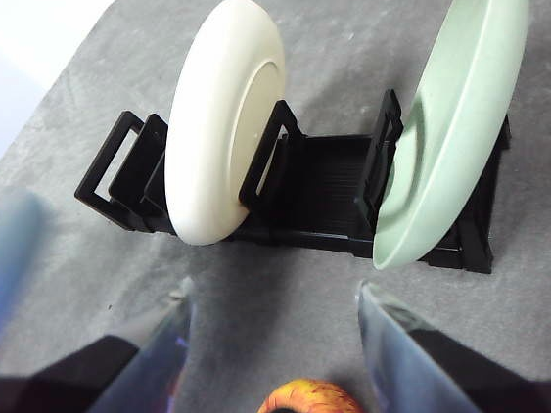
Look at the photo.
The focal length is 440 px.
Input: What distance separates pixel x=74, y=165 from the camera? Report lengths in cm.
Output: ~67.5 centimeters
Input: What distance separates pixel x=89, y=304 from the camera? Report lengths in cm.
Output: ~49.3 centimeters
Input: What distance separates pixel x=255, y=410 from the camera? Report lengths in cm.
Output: ~33.5 centimeters
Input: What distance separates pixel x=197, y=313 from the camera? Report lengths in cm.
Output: ~41.0 centimeters
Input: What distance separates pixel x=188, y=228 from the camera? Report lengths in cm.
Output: ~31.2 centimeters
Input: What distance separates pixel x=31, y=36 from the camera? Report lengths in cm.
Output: ~89.4 centimeters
